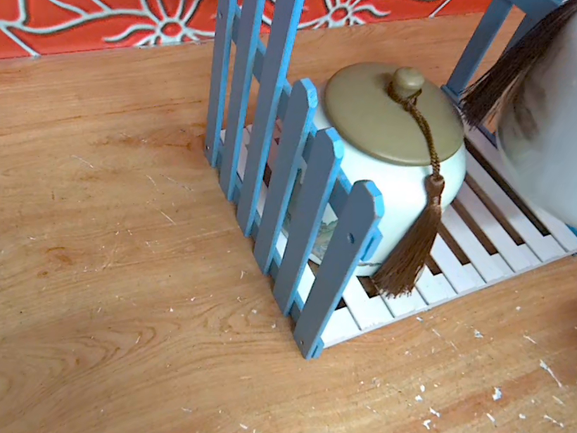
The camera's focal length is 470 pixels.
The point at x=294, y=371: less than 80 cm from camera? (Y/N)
Y
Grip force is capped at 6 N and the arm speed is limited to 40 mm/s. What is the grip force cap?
The grip force is capped at 6 N.
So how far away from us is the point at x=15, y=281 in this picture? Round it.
around 32 cm
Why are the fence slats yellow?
They aren't; they're blue
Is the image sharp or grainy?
Somewhat soft and grainy
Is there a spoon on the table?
No, none visible
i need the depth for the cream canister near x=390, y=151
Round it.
around 31 cm
